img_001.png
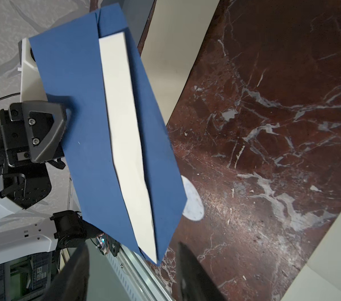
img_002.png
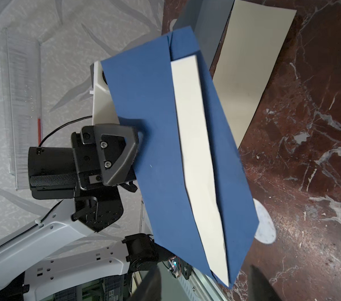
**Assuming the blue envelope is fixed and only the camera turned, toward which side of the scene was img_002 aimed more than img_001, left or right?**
left

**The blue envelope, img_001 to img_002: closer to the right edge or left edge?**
right edge

